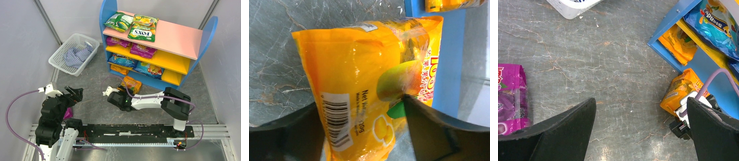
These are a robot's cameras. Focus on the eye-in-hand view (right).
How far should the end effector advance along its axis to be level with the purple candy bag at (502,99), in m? 0.056
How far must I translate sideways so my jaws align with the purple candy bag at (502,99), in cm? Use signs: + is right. -22.1
